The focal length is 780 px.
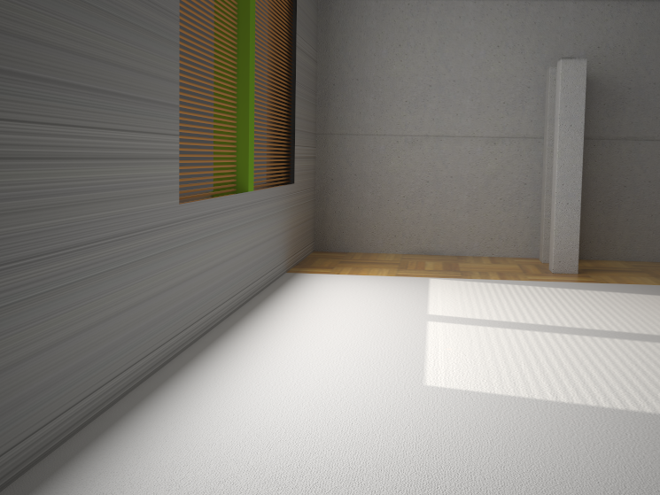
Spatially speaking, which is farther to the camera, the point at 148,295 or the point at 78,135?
the point at 148,295

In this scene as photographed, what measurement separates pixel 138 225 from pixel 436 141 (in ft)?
14.8

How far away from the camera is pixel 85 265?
8.34 feet

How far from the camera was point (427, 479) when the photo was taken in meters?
2.18

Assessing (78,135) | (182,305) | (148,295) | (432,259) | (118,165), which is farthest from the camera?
(432,259)

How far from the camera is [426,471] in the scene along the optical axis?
224 cm

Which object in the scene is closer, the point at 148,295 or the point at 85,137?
the point at 85,137

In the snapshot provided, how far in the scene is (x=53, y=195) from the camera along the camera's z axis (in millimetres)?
2314

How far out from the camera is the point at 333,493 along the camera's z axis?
6.87 feet

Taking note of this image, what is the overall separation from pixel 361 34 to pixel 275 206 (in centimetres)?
238

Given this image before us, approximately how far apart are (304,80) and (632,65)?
114 inches

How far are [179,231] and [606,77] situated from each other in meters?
4.79

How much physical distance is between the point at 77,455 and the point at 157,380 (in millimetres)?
773

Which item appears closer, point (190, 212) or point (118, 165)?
point (118, 165)

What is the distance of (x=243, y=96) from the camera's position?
15.2ft

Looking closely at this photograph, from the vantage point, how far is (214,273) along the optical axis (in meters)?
4.03

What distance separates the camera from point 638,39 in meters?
6.72

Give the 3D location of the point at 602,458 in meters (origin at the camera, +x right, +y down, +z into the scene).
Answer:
(0.82, 0.63, 2.34)

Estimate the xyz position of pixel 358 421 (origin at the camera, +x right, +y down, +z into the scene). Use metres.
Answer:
(0.10, 0.58, 2.66)

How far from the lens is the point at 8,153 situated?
2.06 m

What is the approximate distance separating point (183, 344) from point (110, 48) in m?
1.44

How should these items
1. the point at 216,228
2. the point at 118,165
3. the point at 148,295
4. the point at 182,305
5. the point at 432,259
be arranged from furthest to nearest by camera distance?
1. the point at 432,259
2. the point at 216,228
3. the point at 182,305
4. the point at 148,295
5. the point at 118,165

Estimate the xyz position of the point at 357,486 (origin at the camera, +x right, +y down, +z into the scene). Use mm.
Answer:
(75, 644, 2136)
